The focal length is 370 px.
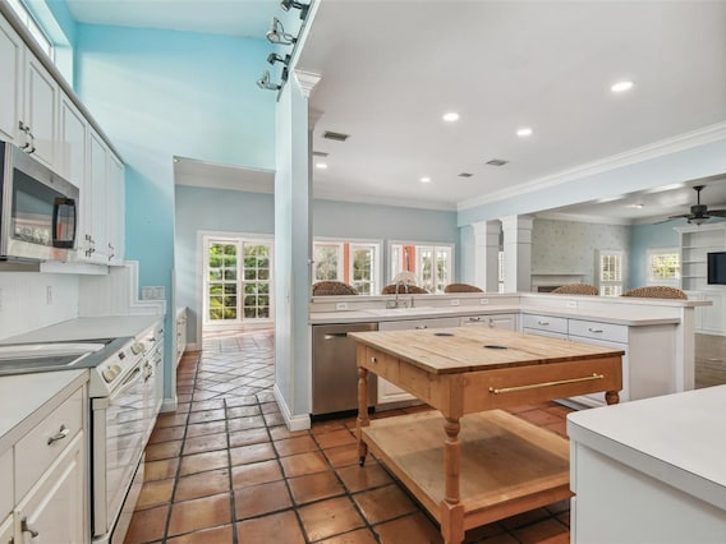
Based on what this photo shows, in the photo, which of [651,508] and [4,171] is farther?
[4,171]

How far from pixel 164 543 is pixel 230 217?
5.62 m

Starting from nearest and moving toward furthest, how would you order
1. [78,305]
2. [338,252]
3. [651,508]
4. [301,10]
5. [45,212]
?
[651,508] → [45,212] → [301,10] → [78,305] → [338,252]

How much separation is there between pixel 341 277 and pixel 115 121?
477 cm

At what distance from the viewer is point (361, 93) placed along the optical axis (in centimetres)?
317

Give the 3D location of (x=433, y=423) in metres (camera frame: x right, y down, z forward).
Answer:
(0.47, 0.99, 2.40)

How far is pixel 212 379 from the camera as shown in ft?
13.9

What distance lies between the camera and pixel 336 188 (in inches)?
269

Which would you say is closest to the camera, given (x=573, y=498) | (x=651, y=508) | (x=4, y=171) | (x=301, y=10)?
(x=651, y=508)

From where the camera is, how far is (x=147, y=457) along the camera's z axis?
97.6 inches

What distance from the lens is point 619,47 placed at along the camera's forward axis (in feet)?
7.94

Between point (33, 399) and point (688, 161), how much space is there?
5.54 metres

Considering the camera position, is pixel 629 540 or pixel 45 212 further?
pixel 45 212

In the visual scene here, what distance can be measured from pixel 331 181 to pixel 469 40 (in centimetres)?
416

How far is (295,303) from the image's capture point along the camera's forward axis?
2919 mm

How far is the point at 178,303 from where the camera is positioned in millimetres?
6168

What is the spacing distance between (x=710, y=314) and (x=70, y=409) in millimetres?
10317

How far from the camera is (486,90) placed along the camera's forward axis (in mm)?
3039

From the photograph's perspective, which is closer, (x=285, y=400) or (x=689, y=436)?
(x=689, y=436)

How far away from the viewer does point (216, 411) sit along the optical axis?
3269mm

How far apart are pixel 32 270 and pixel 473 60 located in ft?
9.56

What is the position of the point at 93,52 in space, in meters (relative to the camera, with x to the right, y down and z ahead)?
(-2.35, -1.92, 3.33)

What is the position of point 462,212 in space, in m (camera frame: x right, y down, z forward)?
(2.14, -1.28, 7.86)
